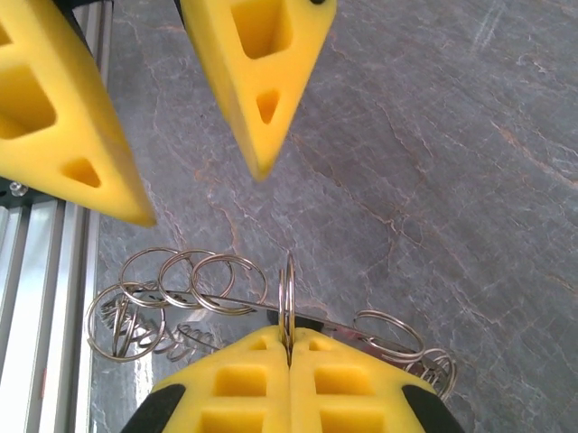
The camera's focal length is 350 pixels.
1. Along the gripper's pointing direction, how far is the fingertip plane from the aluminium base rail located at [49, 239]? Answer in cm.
18.8 centimeters.
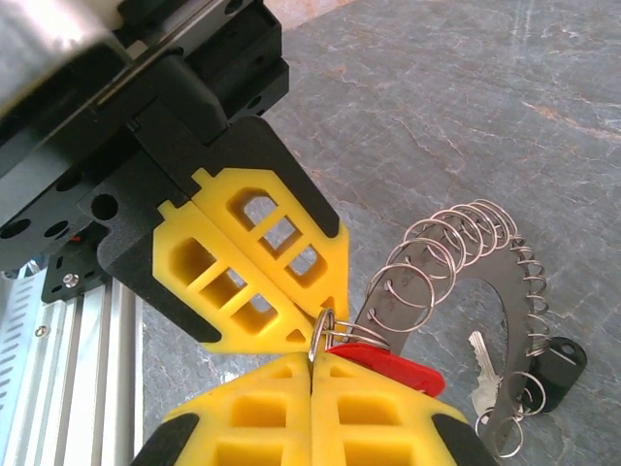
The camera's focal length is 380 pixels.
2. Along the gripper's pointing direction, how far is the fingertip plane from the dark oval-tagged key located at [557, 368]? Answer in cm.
7.9 centimeters.
